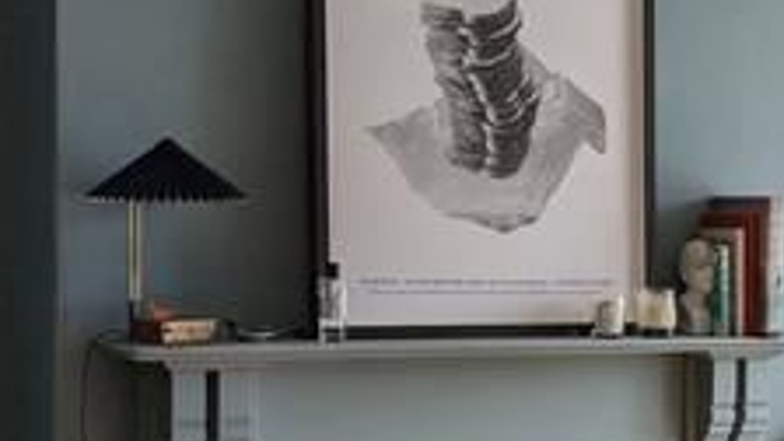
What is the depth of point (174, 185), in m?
3.23
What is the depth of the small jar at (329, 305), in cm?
353.1
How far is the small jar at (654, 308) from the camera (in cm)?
388.1
